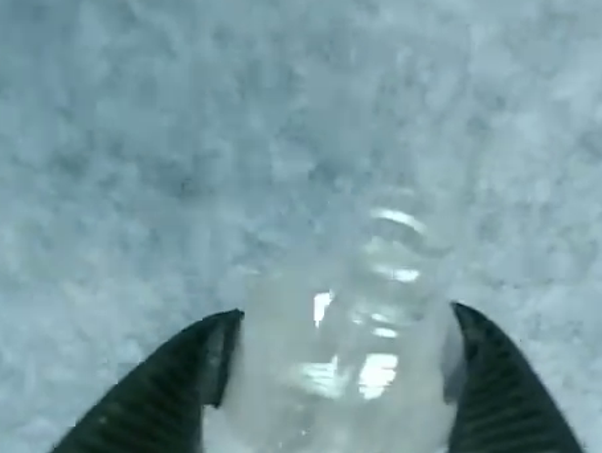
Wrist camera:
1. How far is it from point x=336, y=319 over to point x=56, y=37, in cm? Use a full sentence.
Measured in 3D, the distance from point x=336, y=319 to point x=56, y=37 is 7.7 cm.
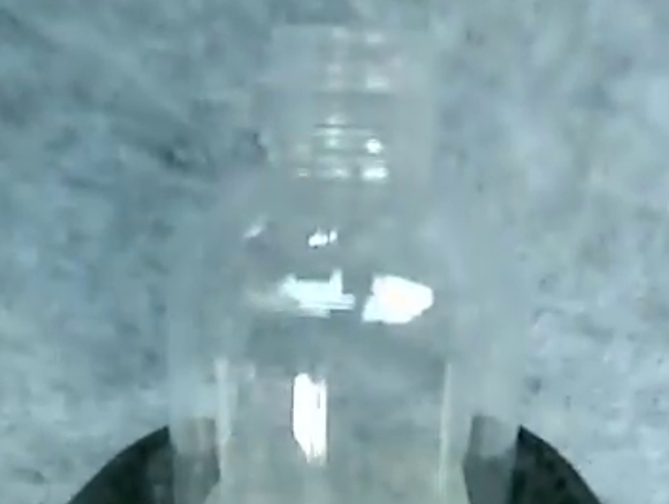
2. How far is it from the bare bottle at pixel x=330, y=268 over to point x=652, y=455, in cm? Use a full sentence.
Measured in 3D, the distance from the bare bottle at pixel x=330, y=268 to point x=652, y=455 is 6.3 cm.
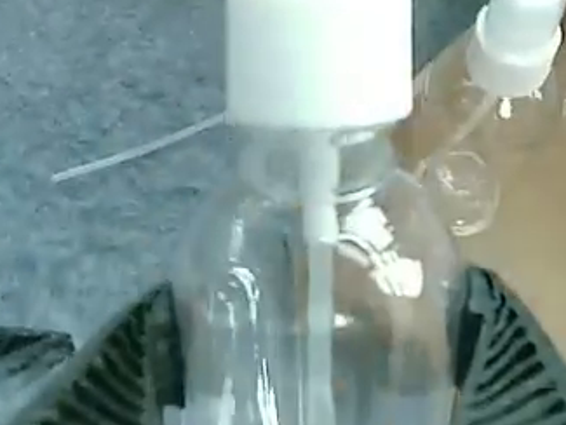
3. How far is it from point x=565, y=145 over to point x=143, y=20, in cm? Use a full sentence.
Measured in 3D, the distance from point x=565, y=145 to point x=143, y=20 is 18.9 cm.
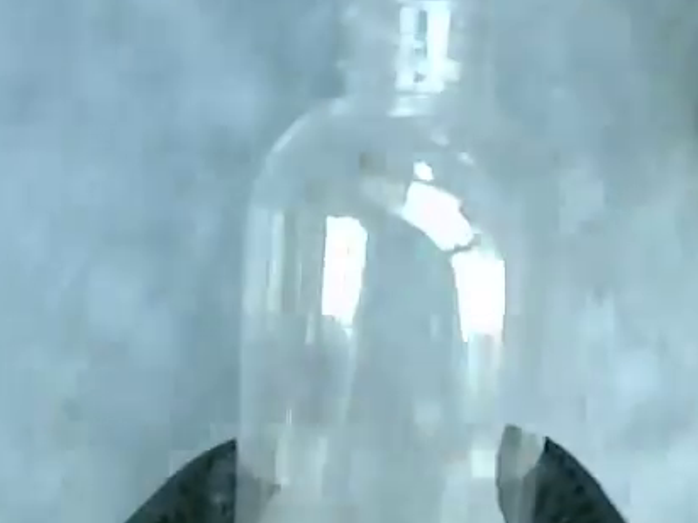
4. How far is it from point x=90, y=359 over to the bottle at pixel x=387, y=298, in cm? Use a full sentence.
Measured in 3D, the distance from point x=90, y=359 to the bottle at pixel x=387, y=298 is 5.2 cm.
